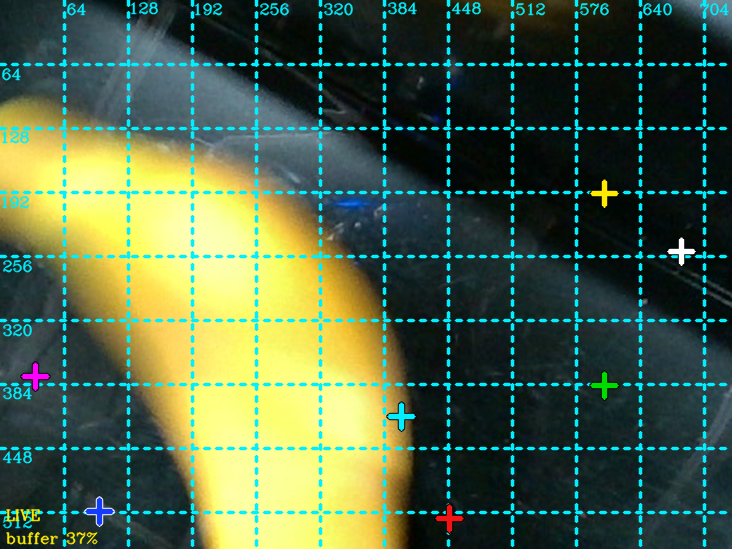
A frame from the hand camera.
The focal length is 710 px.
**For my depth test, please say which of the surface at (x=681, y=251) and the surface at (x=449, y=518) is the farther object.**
The surface at (x=449, y=518) sits farther back.

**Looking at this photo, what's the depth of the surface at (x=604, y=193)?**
The camera is 12.0 centimeters from the surface at (x=604, y=193).

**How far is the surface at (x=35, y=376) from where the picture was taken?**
I'd estimate 15.5 centimeters.

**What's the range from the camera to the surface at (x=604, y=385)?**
Roughly 15.4 centimeters.

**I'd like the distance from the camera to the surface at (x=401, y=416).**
15.5 centimeters from the camera.

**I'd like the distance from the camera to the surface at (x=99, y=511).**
16.0 centimeters or so.

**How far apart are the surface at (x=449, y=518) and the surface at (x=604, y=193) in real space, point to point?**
Approximately 8.2 centimeters.

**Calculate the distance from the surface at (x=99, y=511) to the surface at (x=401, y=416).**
~7.3 centimeters

